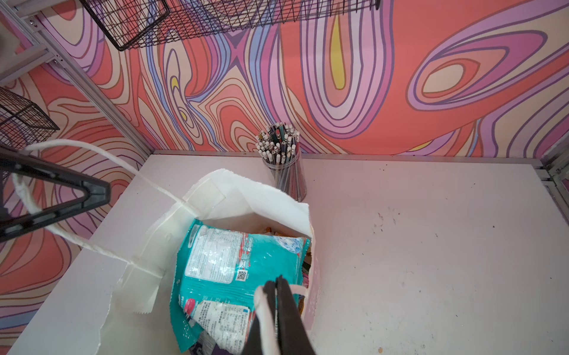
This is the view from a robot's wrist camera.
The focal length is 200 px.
Estimate how far from the lens the point at (125, 61) is.
About 54.9 cm.
how far away is the point at (499, 24) from the camera in this shot
I'd say 31.6 cm.
Answer this for the image: the point at (37, 338) closer to the camera than the point at (486, 217)? (yes/no)
no
what's the real distance the point at (125, 61) to the point at (355, 27)
Somewhere around 58.7 cm.
Measure the straight-line distance from the point at (301, 134) to the point at (37, 338).
It comes to 80.1 cm.
Give me the depth of the point at (334, 137).
Roughly 55.5 cm from the viewpoint.
depth of the point at (355, 27)
Estimated at 36.8 cm.
Need depth of the point at (301, 134) from the camera.
Its depth is about 57.8 cm.
